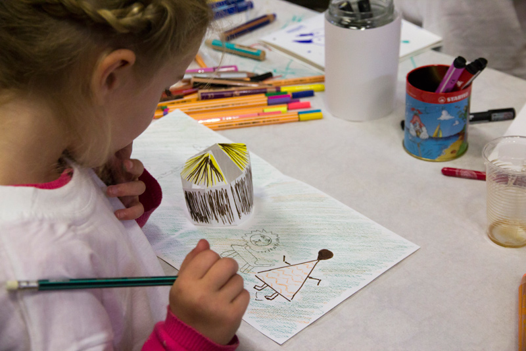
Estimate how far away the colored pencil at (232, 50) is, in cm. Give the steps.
Edge pixels: (205, 42), (265, 56)
Actual size across the view: about 13.1 cm
Size in the image = sqrt((265 - 205)^2 + (56 - 42)^2) = 62 px
Focal length: about 480 px
Distance = focal length * actual size / size in the image = 480 * 13.1 / 62 = 101.4 cm
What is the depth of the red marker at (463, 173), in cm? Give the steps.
Edge pixels: (441, 170), (485, 176)
Actual size across the view: about 6.2 cm
Size in the image = sqrt((485 - 441)^2 + (176 - 170)^2) = 44 px
Distance = focal length * actual size / size in the image = 480 * 6.2 / 44 = 67.6 cm
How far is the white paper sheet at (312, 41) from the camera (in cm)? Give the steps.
Edge pixels: (262, 39), (441, 40)
Actual size across the view: about 37.8 cm
Size in the image = sqrt((441 - 262)^2 + (40 - 39)^2) = 179 px
Distance = focal length * actual size / size in the image = 480 * 37.8 / 179 = 101.4 cm
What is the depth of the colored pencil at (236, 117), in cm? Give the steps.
Edge pixels: (198, 122), (286, 111)
Actual size across the view: about 15.4 cm
Size in the image = sqrt((286 - 198)^2 + (122 - 111)^2) = 89 px
Distance = focal length * actual size / size in the image = 480 * 15.4 / 89 = 83.1 cm
